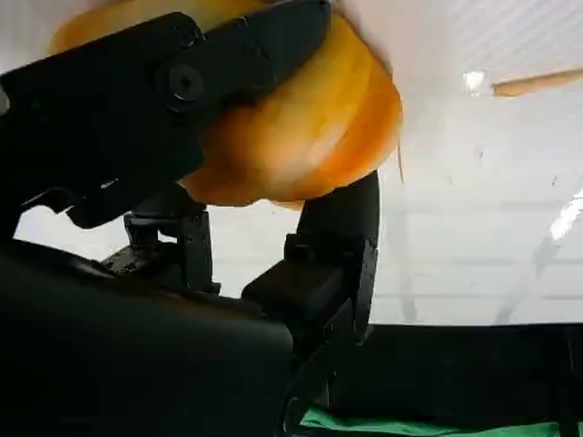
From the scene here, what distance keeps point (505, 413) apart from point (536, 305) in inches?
13.57

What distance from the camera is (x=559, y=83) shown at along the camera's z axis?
140 millimetres

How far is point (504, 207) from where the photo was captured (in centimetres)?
21.9

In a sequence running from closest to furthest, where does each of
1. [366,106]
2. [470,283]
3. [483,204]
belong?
[366,106], [483,204], [470,283]

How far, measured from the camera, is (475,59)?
135 mm

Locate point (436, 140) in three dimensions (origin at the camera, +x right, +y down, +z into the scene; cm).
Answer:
(5.5, -3.0, 17.4)

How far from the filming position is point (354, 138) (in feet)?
0.378

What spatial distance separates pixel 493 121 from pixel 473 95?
0.018 meters

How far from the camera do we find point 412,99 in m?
0.153

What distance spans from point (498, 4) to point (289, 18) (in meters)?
0.060

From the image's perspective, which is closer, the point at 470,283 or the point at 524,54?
the point at 524,54

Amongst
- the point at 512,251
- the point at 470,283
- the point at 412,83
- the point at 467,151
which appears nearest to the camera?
the point at 412,83

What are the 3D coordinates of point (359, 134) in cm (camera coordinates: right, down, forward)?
(1.7, -2.1, 11.6)

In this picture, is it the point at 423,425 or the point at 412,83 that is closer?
the point at 412,83

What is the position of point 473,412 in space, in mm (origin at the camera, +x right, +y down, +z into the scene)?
(253, 271, 643)

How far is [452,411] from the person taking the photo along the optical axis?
0.647 metres

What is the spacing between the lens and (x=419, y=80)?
0.475ft

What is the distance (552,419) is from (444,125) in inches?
24.64

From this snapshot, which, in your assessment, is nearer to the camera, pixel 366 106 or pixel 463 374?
pixel 366 106

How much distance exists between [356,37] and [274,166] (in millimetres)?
41

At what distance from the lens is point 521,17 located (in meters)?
0.120

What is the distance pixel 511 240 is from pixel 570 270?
7.0 centimetres

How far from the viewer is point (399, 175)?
0.656 feet
